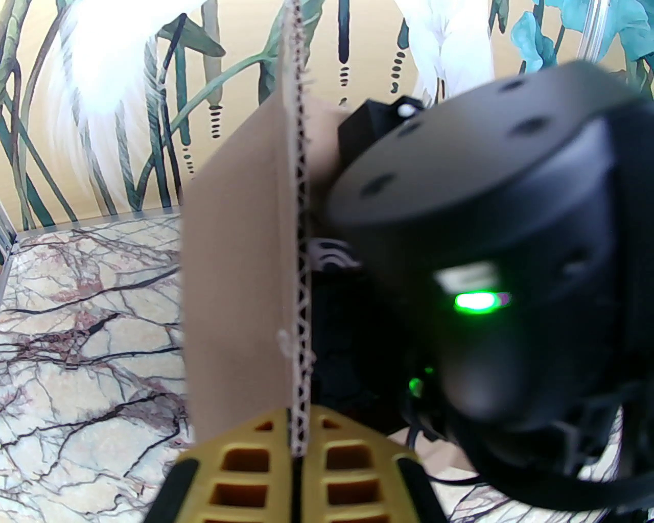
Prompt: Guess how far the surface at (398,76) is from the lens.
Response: Approx. 45.8 centimeters

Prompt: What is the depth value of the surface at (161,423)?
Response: Approx. 30.4 centimeters

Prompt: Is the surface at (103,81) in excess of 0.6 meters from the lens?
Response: No

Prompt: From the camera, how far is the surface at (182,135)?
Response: Approx. 45.5 centimeters

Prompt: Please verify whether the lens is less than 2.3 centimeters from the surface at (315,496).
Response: No

